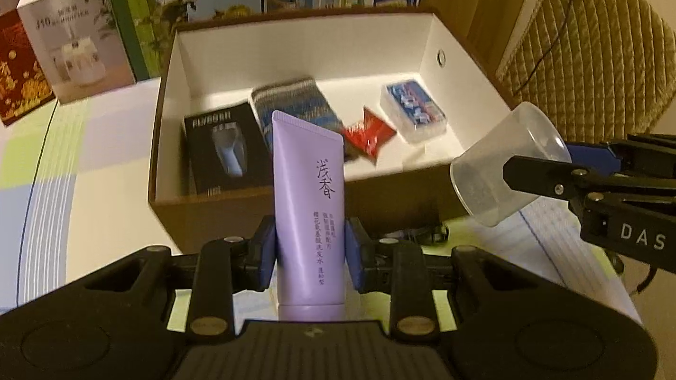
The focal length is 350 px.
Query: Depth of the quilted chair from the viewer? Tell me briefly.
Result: About 60.3 centimeters.
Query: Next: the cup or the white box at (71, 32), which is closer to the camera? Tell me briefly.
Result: Closer: the cup
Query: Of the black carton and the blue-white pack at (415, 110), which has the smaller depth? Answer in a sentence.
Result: The nearer one is the black carton.
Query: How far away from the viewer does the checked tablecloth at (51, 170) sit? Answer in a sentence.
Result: That's 37.1 centimeters.
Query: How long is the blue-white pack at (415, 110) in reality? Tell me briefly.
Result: around 9.2 centimeters
